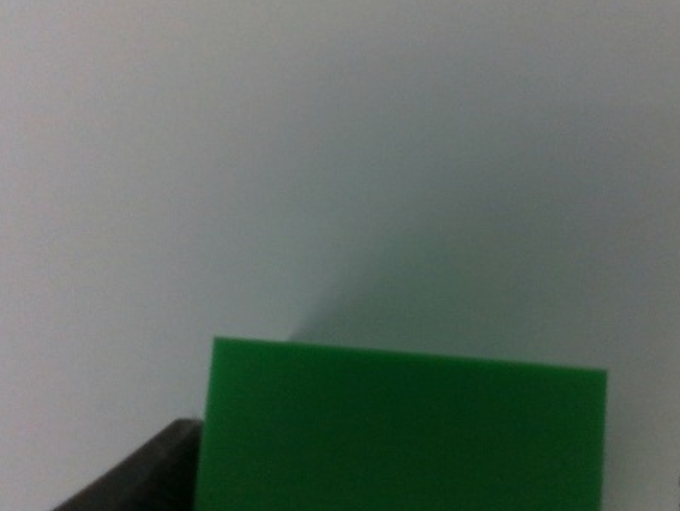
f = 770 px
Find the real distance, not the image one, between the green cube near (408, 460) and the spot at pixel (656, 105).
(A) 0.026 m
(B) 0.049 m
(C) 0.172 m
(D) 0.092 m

D

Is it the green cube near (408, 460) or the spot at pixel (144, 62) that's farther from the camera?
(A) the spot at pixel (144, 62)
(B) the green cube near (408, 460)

A

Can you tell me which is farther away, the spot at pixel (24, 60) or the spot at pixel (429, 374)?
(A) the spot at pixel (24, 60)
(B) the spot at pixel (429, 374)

A

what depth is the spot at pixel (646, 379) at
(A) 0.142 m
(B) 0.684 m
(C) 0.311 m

A

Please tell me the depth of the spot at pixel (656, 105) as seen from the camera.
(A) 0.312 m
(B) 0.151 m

B

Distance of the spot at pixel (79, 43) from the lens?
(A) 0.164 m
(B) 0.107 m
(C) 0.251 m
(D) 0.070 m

A

